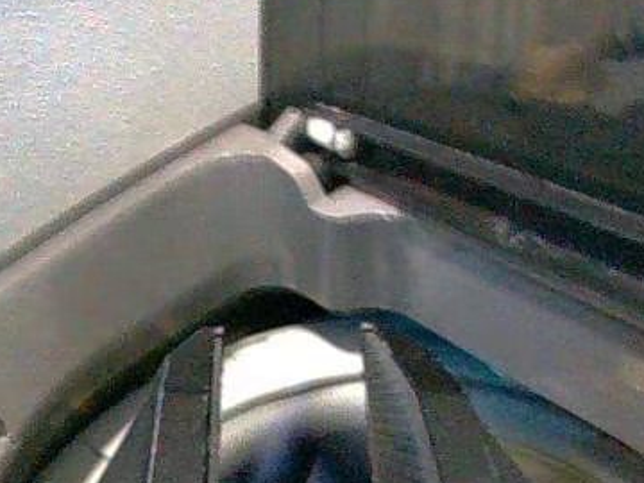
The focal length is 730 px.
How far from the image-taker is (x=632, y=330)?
270 mm

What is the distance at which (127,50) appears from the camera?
47.4 centimetres

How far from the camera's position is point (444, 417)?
0.09m

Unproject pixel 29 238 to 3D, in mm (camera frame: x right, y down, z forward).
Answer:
(-132, -1, 314)

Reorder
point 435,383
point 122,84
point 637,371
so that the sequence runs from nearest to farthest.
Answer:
point 435,383, point 637,371, point 122,84

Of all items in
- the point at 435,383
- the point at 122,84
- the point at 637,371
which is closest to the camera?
the point at 435,383

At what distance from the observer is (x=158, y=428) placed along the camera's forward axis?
0.263 feet

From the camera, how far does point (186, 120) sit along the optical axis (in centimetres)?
53.1

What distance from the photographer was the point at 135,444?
0.258 feet

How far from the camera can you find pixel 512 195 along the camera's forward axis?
303 millimetres

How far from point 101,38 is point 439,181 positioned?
25.6 centimetres

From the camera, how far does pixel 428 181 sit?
329 millimetres

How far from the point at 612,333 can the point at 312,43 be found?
7.03 inches

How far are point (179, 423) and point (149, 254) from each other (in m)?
0.27

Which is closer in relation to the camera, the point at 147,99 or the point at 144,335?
the point at 144,335

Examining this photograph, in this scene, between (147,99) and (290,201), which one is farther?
(147,99)

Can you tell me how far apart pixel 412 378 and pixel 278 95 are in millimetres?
297

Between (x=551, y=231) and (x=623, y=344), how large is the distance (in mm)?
50

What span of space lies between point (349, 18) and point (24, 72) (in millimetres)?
223

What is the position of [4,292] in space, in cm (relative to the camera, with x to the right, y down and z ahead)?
(-13.8, 2.2, 29.8)

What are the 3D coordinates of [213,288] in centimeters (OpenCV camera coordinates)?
(-5.6, 2.4, 37.0)

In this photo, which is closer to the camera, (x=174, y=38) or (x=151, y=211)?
(x=151, y=211)

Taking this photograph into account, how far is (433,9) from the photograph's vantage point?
29.2cm
